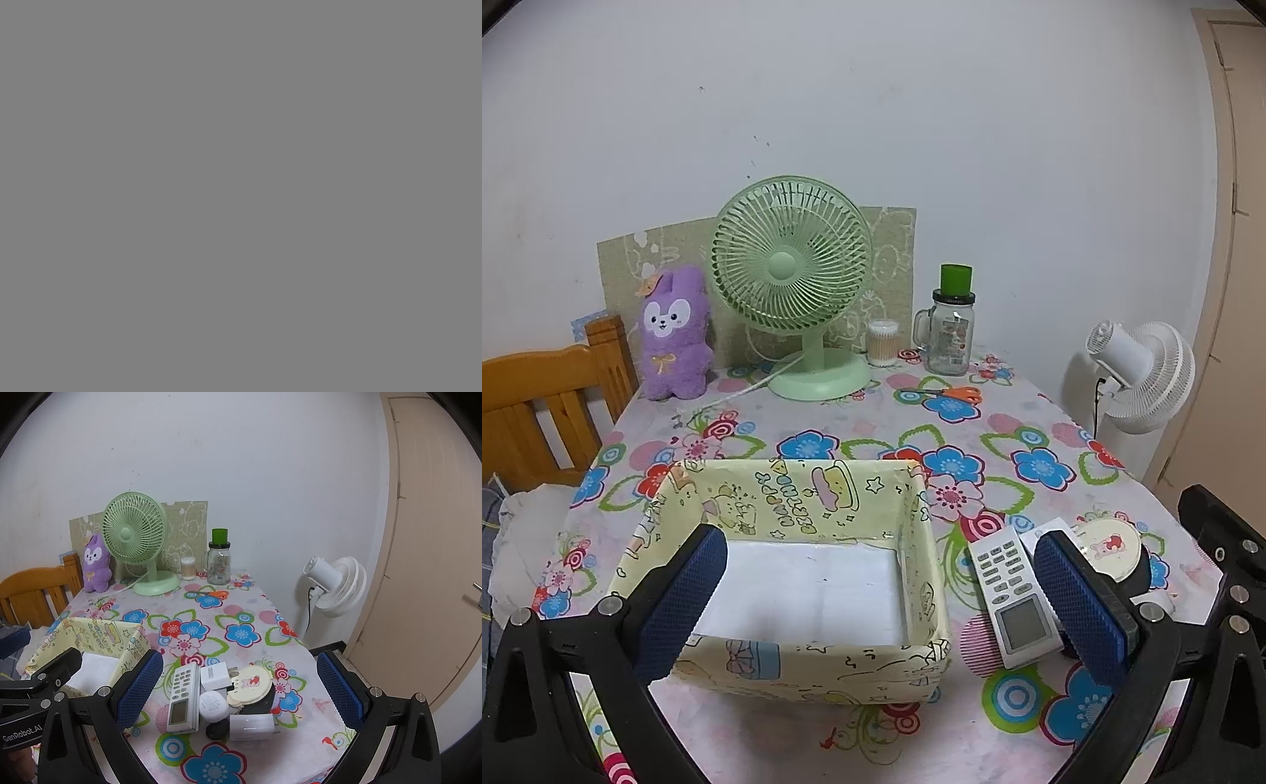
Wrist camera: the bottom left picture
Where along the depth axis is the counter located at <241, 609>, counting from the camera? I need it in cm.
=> 50.5
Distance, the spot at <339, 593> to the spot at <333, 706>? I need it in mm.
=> 526
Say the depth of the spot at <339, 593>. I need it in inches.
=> 26.3
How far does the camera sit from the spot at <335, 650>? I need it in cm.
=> 132.9
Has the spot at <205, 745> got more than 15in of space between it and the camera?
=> no
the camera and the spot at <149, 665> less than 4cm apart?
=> no
